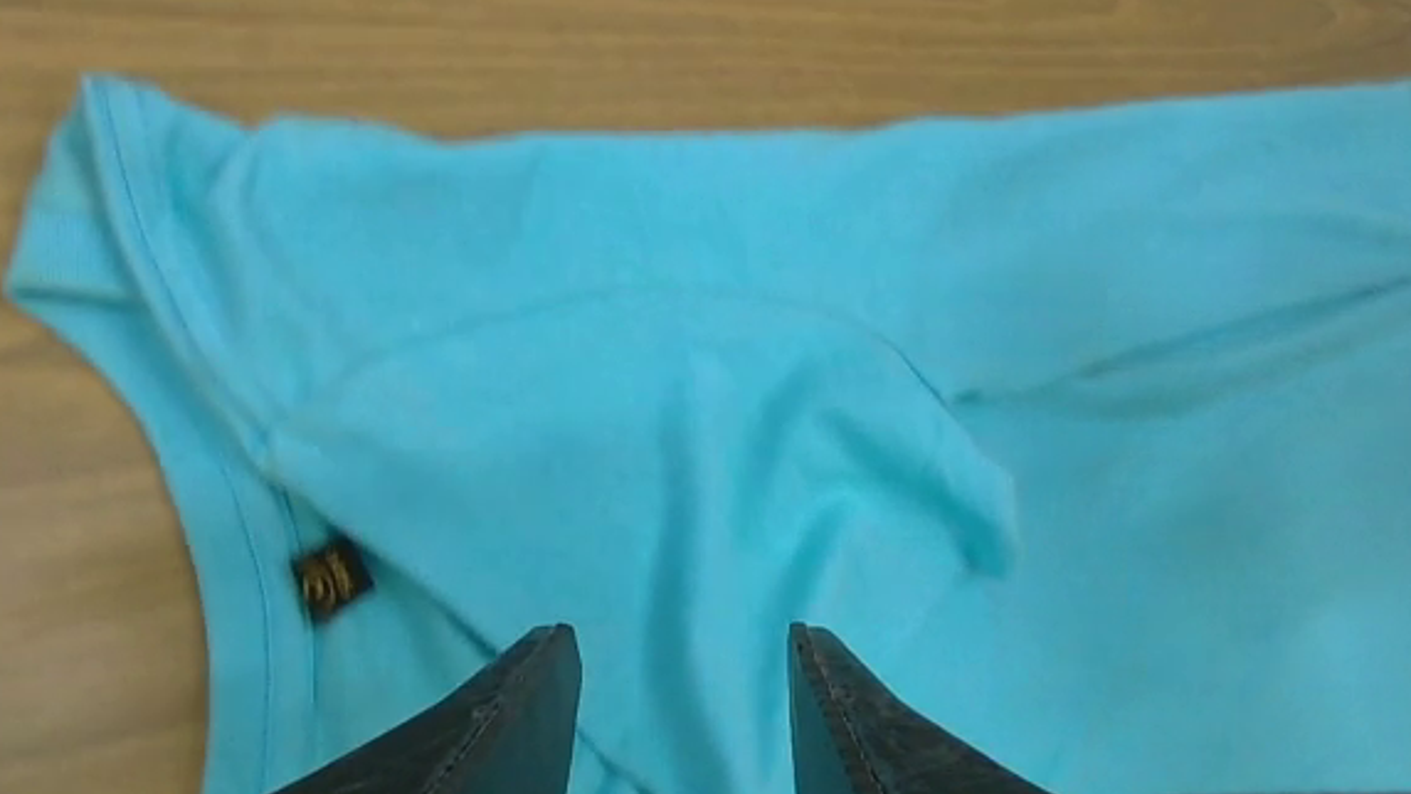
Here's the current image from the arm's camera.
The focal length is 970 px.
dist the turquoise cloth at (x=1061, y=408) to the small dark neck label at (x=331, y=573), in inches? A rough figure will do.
10 in
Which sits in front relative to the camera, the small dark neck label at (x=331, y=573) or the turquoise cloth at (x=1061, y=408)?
the small dark neck label
